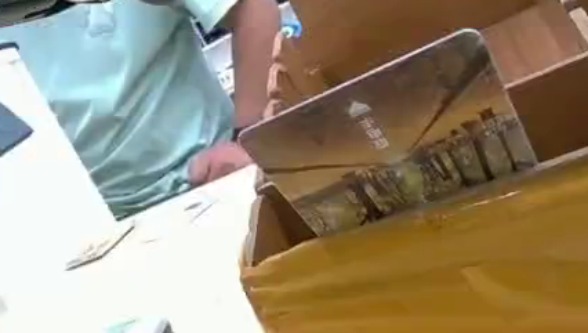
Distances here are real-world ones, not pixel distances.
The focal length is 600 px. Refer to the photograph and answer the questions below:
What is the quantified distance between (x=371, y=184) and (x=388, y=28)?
203mm

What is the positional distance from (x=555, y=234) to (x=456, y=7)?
0.208 meters

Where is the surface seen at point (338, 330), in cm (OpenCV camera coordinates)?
(1.1, 4.2, 15.3)

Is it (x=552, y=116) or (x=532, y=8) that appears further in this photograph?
(x=532, y=8)

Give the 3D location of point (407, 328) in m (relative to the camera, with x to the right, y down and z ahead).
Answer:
(0.028, 0.040, 0.149)

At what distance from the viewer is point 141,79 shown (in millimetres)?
1024

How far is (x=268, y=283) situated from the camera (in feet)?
0.505

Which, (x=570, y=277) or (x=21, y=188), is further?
(x=21, y=188)

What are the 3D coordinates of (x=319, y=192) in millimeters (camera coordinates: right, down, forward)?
(6, 6, 141)

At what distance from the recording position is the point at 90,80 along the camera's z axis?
0.988m

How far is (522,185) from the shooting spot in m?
0.131

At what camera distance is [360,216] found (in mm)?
145

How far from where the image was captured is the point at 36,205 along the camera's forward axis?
65.3cm

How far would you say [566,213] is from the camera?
0.131 meters

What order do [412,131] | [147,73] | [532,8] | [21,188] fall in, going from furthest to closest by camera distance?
[147,73] > [21,188] > [532,8] > [412,131]

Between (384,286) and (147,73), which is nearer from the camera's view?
(384,286)

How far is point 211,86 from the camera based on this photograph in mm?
1097

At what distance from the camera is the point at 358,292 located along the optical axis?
0.486ft

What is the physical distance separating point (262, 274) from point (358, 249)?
26 mm

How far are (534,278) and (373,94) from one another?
0.057 m

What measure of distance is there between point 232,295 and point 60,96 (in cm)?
75.1

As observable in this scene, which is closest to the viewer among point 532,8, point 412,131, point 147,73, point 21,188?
point 412,131

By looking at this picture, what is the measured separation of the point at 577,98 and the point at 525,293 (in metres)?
0.052
